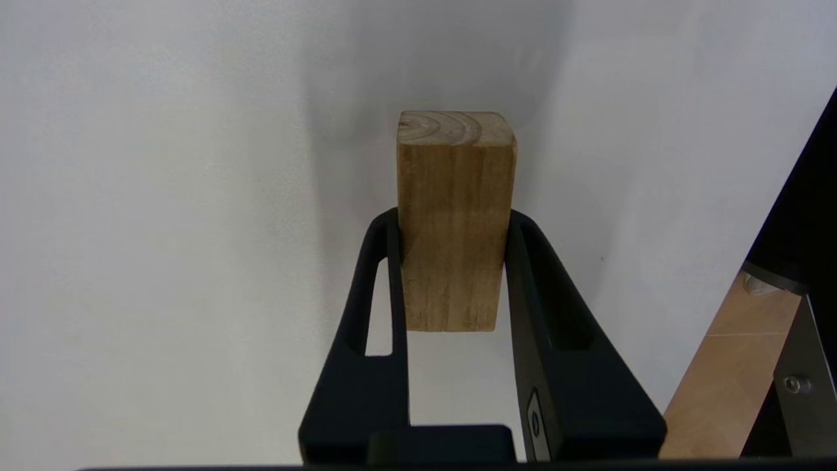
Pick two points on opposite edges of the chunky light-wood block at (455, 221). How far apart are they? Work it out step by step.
Real size ≈ 2.8 cm
Opposite edges: (398, 221), (509, 221)
Size in pixels = 509 − 398 = 111 px
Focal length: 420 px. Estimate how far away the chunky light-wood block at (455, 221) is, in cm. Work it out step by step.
Depth = focal length × real size / size in pixels = 420 × 2.8 / 111 = 10.6 cm
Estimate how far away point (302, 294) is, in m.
0.16
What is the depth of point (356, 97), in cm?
12.8
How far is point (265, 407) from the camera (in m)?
0.19
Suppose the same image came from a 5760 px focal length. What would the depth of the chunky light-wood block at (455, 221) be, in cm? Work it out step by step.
Depth = focal length × real size / size in pixels = 5760 × 2.8 / 111 = 145.3 cm
